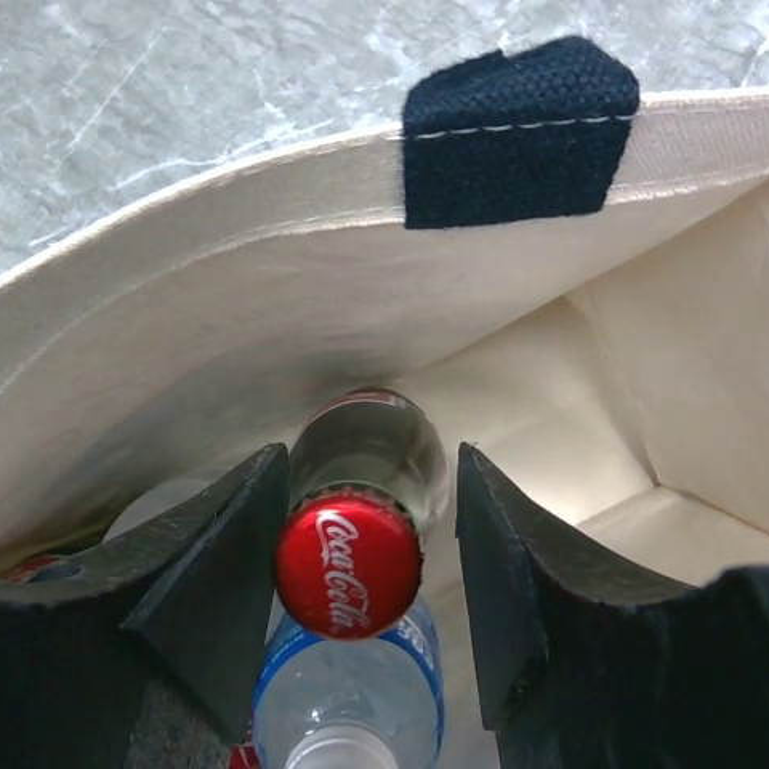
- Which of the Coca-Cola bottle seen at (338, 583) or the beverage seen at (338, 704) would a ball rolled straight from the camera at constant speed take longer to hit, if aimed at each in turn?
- the beverage
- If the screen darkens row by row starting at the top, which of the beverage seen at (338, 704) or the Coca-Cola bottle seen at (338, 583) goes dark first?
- the Coca-Cola bottle
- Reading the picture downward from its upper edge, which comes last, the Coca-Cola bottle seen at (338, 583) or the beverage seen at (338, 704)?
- the beverage
